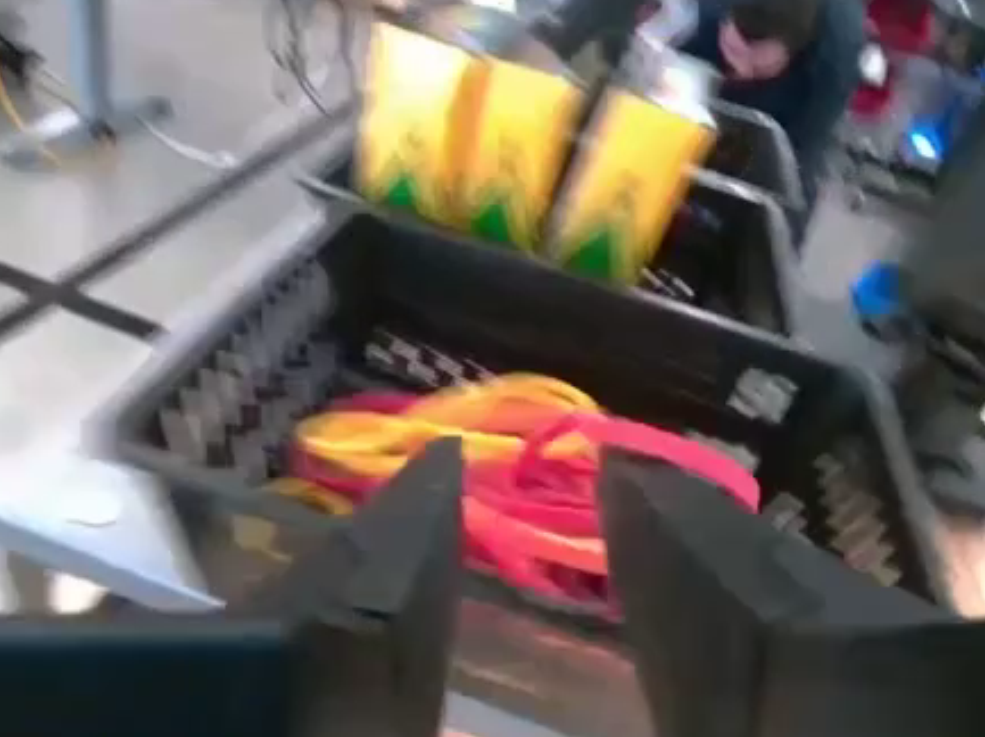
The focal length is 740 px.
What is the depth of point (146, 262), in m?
1.868
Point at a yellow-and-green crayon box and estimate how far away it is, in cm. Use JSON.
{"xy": [647, 146], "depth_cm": 20.5}
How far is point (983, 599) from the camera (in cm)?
40.8
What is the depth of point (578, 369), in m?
0.213
